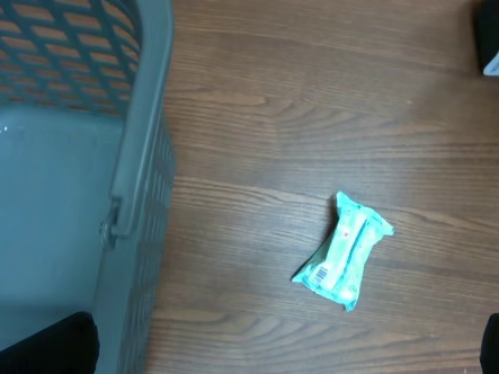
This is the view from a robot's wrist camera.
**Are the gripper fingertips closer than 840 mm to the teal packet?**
yes

